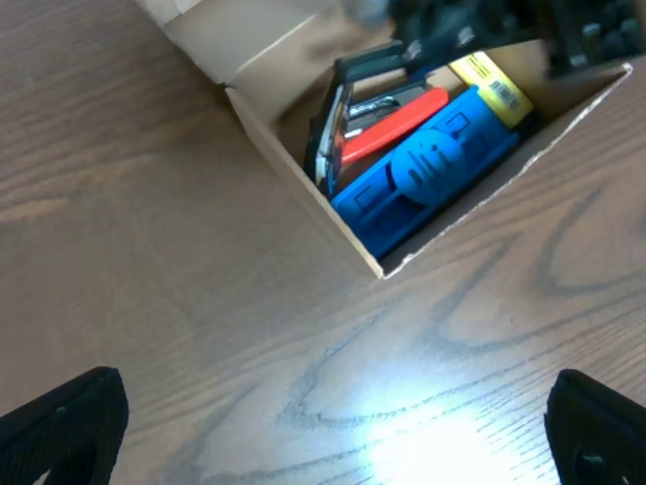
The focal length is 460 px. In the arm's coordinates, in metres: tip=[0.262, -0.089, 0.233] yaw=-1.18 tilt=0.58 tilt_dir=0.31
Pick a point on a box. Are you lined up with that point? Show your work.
Box: at (265, 34)
Spot straight below the gripper: (312, 318)
Error right in the image ≈ -0.031 m
Error up in the image ≈ 0.161 m
Image right, in the arm's axes = (cos(yaw), sin(yaw)) = (cos(-1.18), sin(-1.18)) = (0.381, -0.925)
Image up, in the arm's axes = (-sin(yaw), cos(yaw)) = (0.925, 0.381)
Move = error right × image right + error up × image up = -0.031 × (0.381, -0.925) + 0.161 × (0.925, 0.381) = (0.137, 0.090) m
Target = tip + move = (0.262, -0.089) + (0.137, 0.090) = (0.399, 0.001) m
Distance to move = √(0.137² + 0.090²) = 0.164 m
Lined up (within 0.02 m)? 0.164 ≥ 0.02, so no
